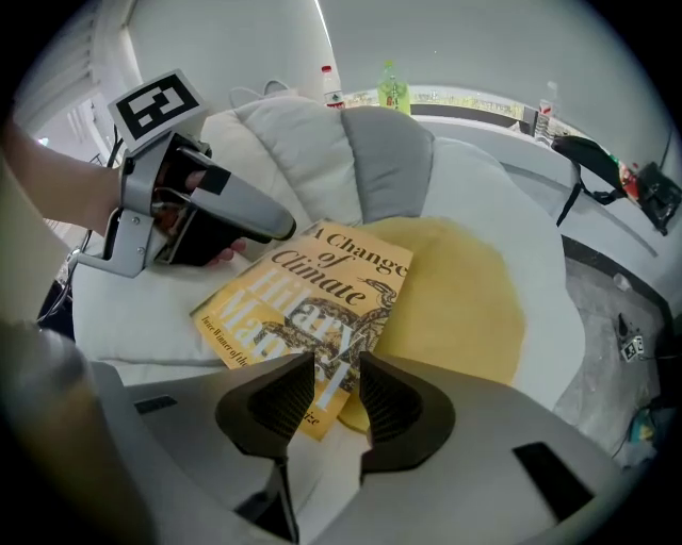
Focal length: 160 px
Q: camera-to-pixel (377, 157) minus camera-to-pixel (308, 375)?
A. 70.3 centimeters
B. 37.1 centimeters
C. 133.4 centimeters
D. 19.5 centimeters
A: D.
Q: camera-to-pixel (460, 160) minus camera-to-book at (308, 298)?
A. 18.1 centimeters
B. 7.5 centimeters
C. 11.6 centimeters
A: C.
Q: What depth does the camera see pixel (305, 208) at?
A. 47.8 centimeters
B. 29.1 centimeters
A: B.
